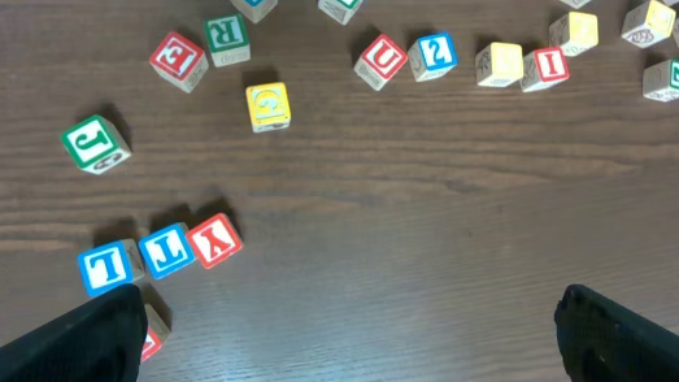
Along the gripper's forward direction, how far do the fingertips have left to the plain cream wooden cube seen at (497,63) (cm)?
29.6 cm
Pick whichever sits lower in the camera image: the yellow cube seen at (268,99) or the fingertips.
the fingertips
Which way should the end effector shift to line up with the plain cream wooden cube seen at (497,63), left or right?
right
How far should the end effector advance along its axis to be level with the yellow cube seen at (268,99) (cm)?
24.0 cm
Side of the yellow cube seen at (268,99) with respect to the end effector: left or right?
left
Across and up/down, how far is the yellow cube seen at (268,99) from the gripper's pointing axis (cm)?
6.0 cm left and 2.9 cm down
